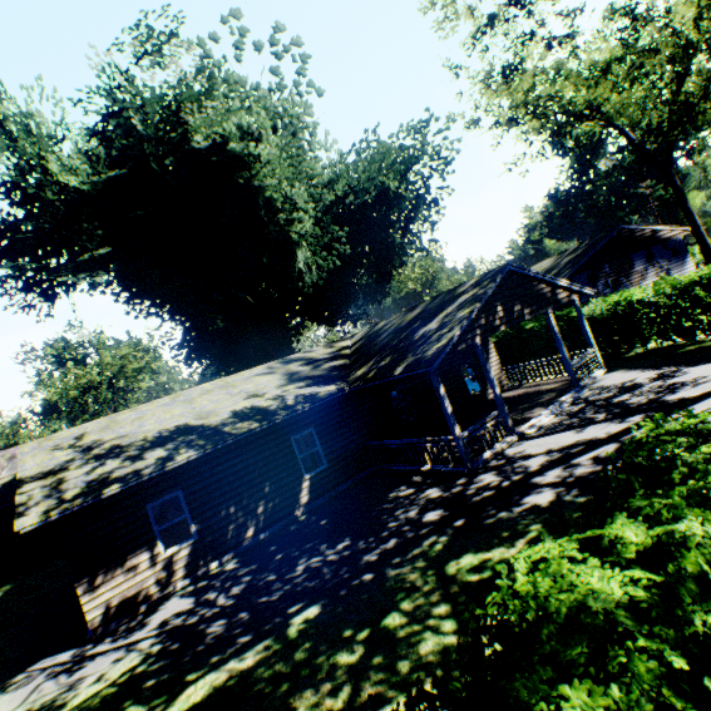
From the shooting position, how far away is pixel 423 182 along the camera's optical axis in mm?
23509

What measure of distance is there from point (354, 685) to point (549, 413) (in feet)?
38.9

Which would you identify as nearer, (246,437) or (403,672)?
(403,672)

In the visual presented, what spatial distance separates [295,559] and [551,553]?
8869 millimetres

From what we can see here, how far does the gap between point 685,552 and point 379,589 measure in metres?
6.16

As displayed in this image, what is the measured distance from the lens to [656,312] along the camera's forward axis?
58.9 ft

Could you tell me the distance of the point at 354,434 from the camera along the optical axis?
16198 mm

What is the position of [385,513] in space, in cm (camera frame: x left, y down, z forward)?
(-86, 461, 1183)

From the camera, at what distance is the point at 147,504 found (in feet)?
38.4

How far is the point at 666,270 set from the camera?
3156 centimetres

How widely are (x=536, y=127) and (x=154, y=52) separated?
2531 centimetres

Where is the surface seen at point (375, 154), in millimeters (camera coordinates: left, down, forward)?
(-1260, -12858, 25513)

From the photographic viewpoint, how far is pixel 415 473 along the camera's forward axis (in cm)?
1431

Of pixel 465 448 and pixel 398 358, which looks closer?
pixel 465 448

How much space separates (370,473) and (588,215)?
80.5m

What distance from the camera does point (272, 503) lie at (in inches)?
543

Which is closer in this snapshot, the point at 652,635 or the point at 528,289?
the point at 652,635

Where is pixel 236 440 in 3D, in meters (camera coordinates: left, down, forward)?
(4.05, 2.89, 13.55)

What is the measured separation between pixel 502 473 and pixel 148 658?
31.9 feet

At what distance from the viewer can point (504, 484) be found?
10871 millimetres

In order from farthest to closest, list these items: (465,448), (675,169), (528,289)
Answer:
(675,169)
(528,289)
(465,448)

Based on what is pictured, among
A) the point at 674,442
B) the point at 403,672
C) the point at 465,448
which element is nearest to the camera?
the point at 674,442

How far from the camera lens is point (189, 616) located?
9980 mm
